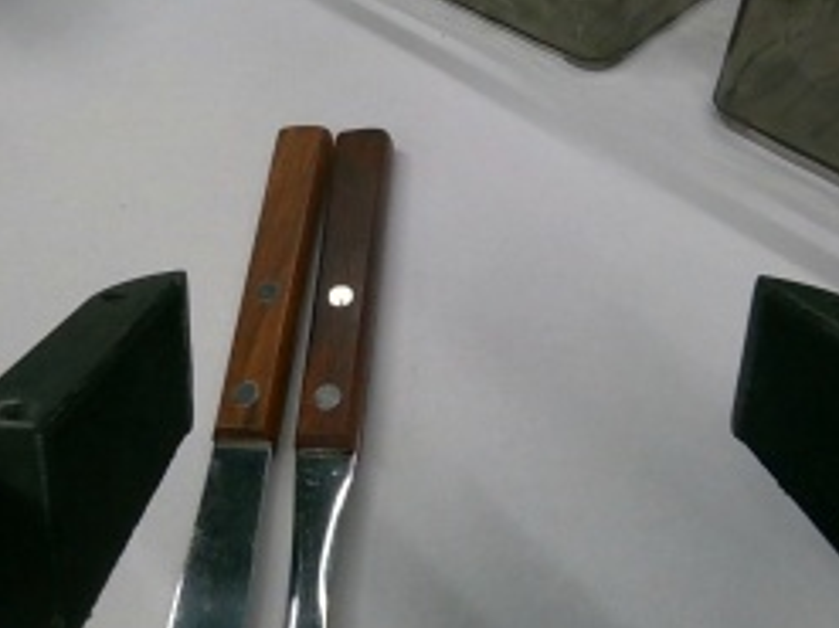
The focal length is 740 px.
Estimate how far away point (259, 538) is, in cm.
14.3
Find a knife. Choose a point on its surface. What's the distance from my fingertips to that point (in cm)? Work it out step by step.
Where the fingertips would meet: at (448, 301), depth ≈ 11.2 cm
Knife: at (208, 612), depth ≈ 13.4 cm
Ahead = object depth - fingertip depth = 13.4 - 11.2 = 2.2 cm
Right of the fingertips ≈ -4.2 cm
Down from the fingertips ≈ 5.8 cm
Straight-line distance = √(ahead² + right² + down²) = √(2.2² + (-4.2)² + 5.8²) = 7.5 cm
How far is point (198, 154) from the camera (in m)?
0.227
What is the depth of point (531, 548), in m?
0.139
